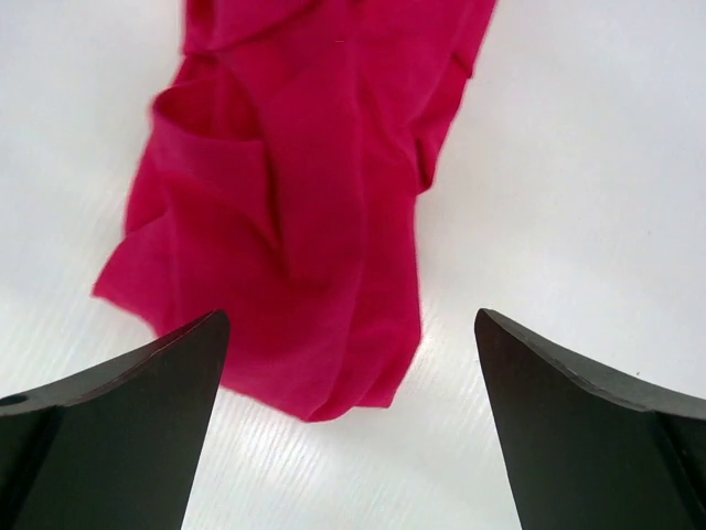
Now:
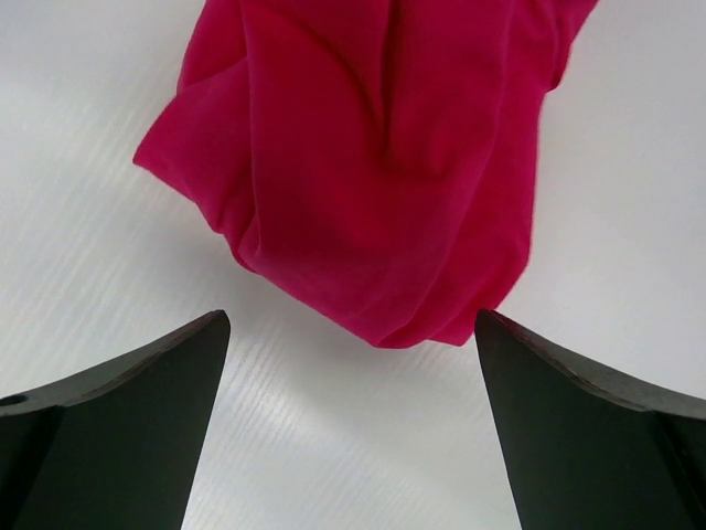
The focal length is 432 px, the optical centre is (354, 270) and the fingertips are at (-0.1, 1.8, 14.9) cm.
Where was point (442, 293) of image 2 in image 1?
[352, 372]
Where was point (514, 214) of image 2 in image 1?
[400, 304]
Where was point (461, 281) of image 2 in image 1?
[362, 365]
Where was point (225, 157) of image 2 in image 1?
[162, 289]
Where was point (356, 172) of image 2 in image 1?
[265, 290]
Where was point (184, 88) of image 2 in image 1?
[127, 235]
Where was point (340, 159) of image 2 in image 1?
[251, 282]
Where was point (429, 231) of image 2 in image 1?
[328, 329]
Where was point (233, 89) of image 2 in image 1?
[163, 233]
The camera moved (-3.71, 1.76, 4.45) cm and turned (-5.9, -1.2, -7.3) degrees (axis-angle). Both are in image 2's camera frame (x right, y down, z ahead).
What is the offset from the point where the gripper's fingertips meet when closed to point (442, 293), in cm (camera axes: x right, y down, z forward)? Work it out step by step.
Same point in image 1: (352, 372)
Lens distortion: small
Without the rotation = (352, 372) rotated by (5.9, 1.2, 7.3) degrees = (351, 326)
Disparity in x = 351 - 442 = -91 px
Pixels from centre = 351 - 354 = -3 px
Depth = (focal length × move right - pixels from centre × move ahead) / disparity = (432 × (-3.71) - (-3) × 4.45) / (-91) = (-1602.72 - (-13.35)) / (-91) = -1589.37 / (-91) = 17.5 cm
Right of the camera = (x - centre x) × depth / focal length = (442 - 354) × 17.5 / 432 = 3.6 cm
Down from the camera = (y - centre y) × depth / focal length = (293 - 270) × 17.5 / 432 = 0.9 cm
From the fingertips = (right, down, depth) - fingertips = (3.6, 0.9, 17.5) - (-0.1, 1.8, 14.9) = (3.7, -0.9, 2.6) cm
Between the fingers? no
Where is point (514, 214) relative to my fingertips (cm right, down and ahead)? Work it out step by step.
Same point in image 1: (400, 304)
Lens distortion: small
Without the rotation = (400, 304) rotated by (5.9, 1.2, 7.3) degrees = (407, 266)
Disparity in x = 407 - 514 = -107 px
Pixels from centre = 407 - 354 = 53 px
Depth = (focal length × move right - pixels from centre × move ahead) / disparity = (432 × (-3.71) - 53 × 4.45) / (-107) = (-1602.72 - 235.85) / (-107) = -1838.57 / (-107) = 17.2 cm
Right of the camera = (x - centre x) × depth / focal length = (514 - 354) × 17.2 / 432 = 6.4 cm
Down from the camera = (y - centre y) × depth / focal length = (214 - 270) × 17.2 / 432 = -2.2 cm
From the fingertips = (right, down, depth) - fingertips = (6.4, -2.2, 17.2) - (-0.1, 1.8, 14.9) = (6.5, -4.0, 2.3) cm
Between the fingers? no
